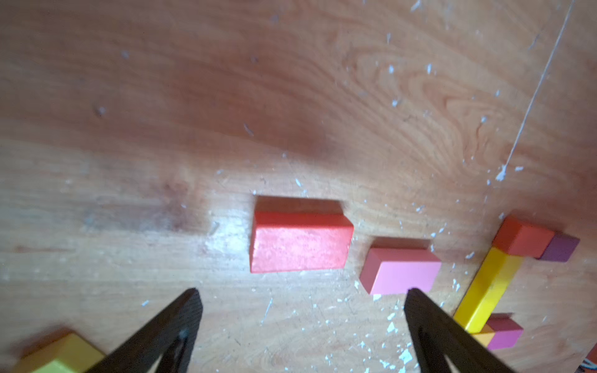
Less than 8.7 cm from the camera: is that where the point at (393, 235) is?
no
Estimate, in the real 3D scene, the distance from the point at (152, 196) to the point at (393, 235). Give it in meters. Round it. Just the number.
0.16
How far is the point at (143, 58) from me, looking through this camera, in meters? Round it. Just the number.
0.09
